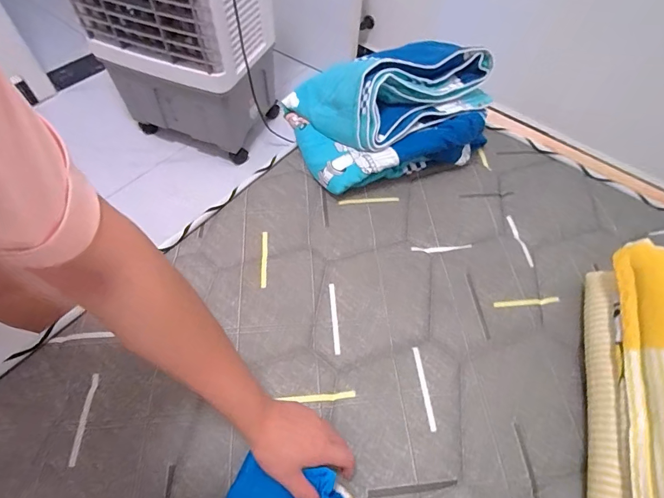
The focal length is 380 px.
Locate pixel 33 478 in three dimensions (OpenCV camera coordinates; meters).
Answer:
(-0.340, 0.262, 0.435)

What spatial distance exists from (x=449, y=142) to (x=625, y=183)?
0.35 m

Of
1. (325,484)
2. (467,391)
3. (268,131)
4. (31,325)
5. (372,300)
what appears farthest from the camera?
(268,131)

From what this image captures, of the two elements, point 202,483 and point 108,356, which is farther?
point 108,356

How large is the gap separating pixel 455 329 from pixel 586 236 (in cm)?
31.5

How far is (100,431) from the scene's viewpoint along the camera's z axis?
1.528 feet

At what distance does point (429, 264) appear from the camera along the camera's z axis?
612 millimetres

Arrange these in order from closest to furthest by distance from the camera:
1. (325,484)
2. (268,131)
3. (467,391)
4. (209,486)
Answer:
1. (325,484)
2. (209,486)
3. (467,391)
4. (268,131)

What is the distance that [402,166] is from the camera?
2.311 ft

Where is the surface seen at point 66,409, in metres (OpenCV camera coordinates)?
(-0.336, 0.204, 0.483)

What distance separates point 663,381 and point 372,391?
31.5 centimetres

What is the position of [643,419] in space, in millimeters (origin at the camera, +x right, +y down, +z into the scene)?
(327, 179, 395)

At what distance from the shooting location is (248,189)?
702 mm

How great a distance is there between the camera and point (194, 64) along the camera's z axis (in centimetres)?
101.2

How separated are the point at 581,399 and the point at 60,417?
67.8 cm

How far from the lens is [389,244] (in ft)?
2.08

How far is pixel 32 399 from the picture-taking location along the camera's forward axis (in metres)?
0.49

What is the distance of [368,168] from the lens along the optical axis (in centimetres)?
65.3

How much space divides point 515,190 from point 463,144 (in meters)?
0.13

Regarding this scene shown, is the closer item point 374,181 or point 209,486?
point 209,486

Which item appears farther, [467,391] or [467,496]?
[467,391]

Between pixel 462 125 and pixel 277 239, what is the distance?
382 mm

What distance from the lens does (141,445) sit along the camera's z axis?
457mm
